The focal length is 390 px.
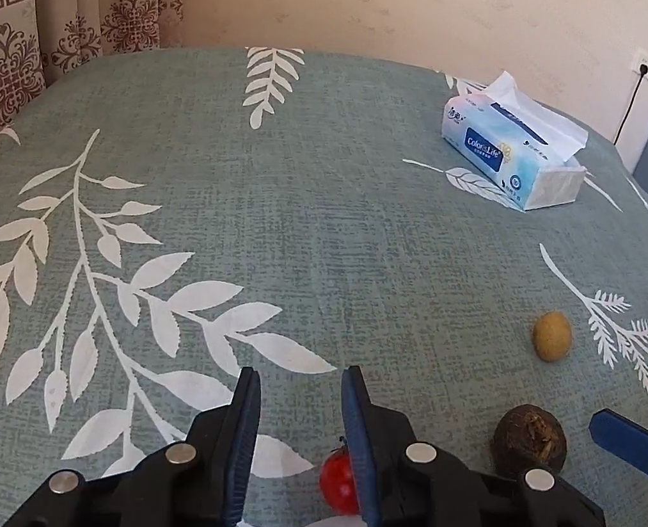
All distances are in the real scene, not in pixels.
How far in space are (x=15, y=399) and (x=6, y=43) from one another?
1.309 ft

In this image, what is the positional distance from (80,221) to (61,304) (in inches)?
2.51

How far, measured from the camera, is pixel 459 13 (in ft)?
2.898

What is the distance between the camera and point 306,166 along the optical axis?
0.941 feet

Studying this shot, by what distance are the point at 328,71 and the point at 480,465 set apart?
1.285ft

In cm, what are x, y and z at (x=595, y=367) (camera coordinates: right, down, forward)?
(17.2, 6.2, 19.9)

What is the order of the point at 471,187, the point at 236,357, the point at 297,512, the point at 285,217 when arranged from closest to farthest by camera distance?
the point at 297,512, the point at 236,357, the point at 285,217, the point at 471,187

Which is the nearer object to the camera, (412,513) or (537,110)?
(412,513)

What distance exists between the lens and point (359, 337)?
194 mm

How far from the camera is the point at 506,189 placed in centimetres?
30.9

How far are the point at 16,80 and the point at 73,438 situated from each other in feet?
1.383

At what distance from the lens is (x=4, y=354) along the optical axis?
142mm

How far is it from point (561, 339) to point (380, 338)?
0.104m

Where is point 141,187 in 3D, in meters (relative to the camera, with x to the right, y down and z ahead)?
(-0.123, -0.052, 0.243)

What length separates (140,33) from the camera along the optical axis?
1.821 feet

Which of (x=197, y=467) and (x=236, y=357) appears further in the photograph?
(x=236, y=357)

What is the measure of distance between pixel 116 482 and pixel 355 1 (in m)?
1.089

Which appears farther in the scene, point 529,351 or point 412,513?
point 529,351

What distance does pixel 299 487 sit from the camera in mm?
137

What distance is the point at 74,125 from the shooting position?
11.51 inches

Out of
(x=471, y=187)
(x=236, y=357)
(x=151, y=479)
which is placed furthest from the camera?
(x=471, y=187)

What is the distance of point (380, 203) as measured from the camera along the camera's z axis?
0.267 metres

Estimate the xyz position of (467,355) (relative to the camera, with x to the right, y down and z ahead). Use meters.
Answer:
(0.076, 0.047, 0.194)
